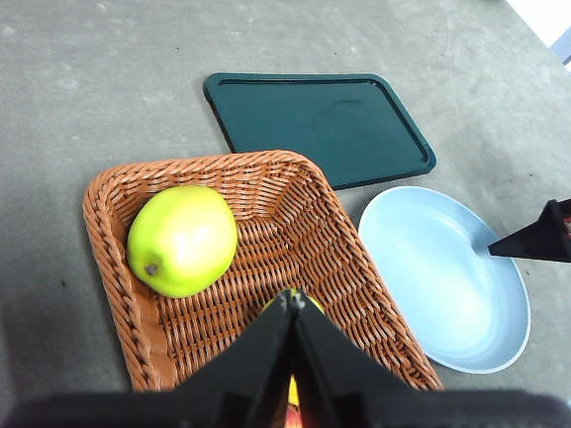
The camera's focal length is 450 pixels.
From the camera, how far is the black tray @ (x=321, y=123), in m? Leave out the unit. 0.529
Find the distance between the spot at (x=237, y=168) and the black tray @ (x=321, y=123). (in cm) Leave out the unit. 19.2
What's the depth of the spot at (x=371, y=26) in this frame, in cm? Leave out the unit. 71.2
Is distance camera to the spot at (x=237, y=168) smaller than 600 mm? Yep
